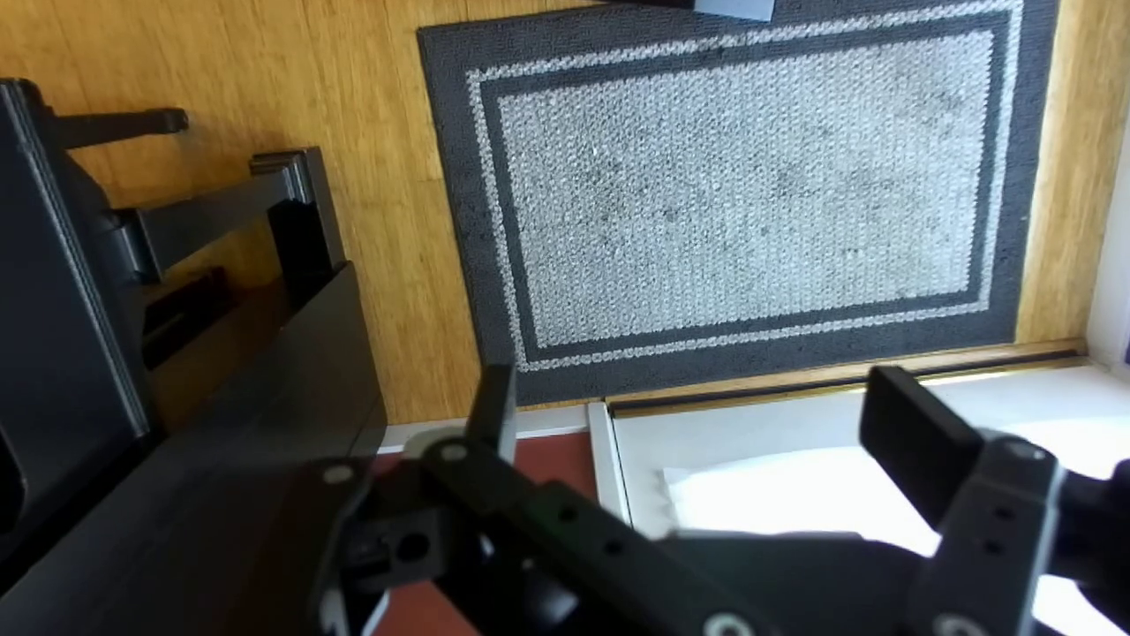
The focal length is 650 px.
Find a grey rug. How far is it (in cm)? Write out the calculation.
Position in the image: (750, 194)
Edge pixels: (453, 220), (1037, 150)
Apparent span = √((1037 − 453)² + (220 − 150)²) = 588 px
Real span ≈ 121.6 cm
Depth = focal length × real span ÷ apparent span = 650 × 121.6 ÷ 588 = 134.4 cm
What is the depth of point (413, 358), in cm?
146.9
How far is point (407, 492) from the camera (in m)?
0.11
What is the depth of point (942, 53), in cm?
125.6
